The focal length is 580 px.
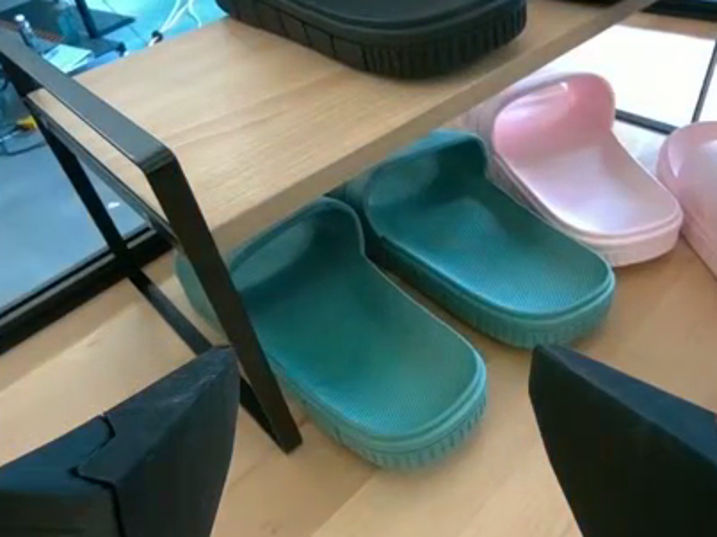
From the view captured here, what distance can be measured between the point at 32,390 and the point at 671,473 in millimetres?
373

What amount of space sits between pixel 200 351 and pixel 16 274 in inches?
76.61

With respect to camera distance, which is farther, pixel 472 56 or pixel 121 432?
pixel 472 56

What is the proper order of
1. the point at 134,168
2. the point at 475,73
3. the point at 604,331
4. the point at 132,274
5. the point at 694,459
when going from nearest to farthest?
the point at 694,459 → the point at 134,168 → the point at 475,73 → the point at 604,331 → the point at 132,274

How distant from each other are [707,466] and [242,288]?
0.315 metres

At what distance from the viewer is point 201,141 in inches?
9.80

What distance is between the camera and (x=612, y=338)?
0.328 meters

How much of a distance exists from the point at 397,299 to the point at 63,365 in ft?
0.726

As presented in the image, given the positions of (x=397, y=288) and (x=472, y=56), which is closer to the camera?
(x=472, y=56)

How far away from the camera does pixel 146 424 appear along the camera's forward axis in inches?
2.81

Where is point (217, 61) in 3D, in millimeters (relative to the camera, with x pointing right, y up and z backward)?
(-79, 117, -320)

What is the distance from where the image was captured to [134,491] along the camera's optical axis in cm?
6.2

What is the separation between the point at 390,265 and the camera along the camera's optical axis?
0.374 metres

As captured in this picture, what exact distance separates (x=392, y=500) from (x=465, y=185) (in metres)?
0.218

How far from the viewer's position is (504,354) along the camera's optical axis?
32.7cm

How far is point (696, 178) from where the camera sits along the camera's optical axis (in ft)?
1.242

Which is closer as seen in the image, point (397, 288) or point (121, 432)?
point (121, 432)

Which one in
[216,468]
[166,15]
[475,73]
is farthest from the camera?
[166,15]

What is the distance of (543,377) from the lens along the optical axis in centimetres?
9.6

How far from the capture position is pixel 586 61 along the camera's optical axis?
0.591 meters

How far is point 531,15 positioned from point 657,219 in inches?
5.83

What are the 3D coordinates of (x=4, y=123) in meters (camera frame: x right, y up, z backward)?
(-1.852, 0.759, -2.883)

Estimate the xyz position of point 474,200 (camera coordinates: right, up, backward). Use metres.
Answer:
(0.077, 0.046, -0.392)
